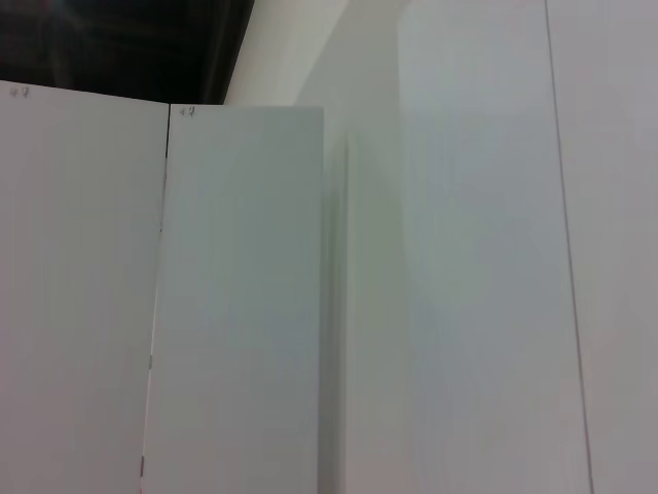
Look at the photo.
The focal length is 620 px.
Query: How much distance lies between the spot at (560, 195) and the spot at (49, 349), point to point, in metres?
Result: Around 1.057 m.
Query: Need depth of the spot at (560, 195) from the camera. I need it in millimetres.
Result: Depth: 638 mm.
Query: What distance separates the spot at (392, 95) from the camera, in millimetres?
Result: 1091 mm, roughly.
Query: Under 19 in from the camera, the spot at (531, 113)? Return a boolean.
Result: False
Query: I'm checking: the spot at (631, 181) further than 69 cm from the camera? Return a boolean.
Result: False
